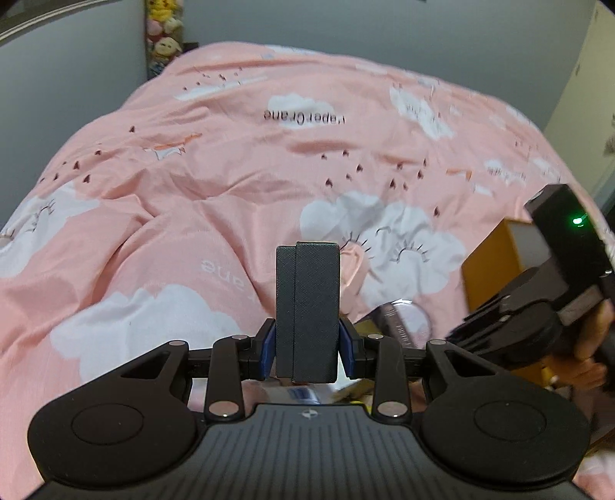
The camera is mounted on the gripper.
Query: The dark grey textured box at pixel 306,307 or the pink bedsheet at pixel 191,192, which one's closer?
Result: It's the dark grey textured box.
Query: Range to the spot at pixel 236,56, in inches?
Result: That's 30.2 in.
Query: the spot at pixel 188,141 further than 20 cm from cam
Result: Yes
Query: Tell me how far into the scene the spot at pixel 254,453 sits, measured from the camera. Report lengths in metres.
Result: The depth is 0.044 m.
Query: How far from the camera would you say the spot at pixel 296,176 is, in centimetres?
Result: Somewhere near 38.2 cm.
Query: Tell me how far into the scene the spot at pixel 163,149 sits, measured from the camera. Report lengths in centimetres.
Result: The spot at pixel 163,149 sits about 36.9 cm away.
